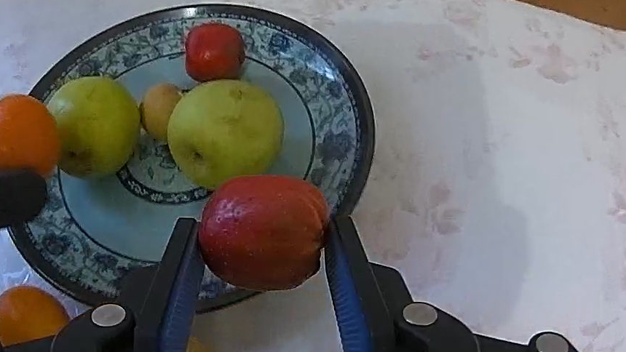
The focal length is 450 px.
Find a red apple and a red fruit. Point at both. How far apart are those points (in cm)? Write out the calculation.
Red apple: at (215, 52), depth: about 21.2 cm
Red fruit: at (260, 236), depth: about 10.5 cm
Gap across the image: about 6.4 cm
Depth gap = 21.2 - 10.5 = 10.7 cm
Total distance = sqrt(gap across the image^2 + depth gap^2) = sqrt(6.4^2 + 10.7^2) = 12.5 cm
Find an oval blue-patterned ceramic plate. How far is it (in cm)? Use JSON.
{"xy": [98, 229], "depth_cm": 17.8}
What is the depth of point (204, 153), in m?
0.166
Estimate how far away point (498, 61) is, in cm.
23.5
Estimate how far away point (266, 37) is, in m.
0.240
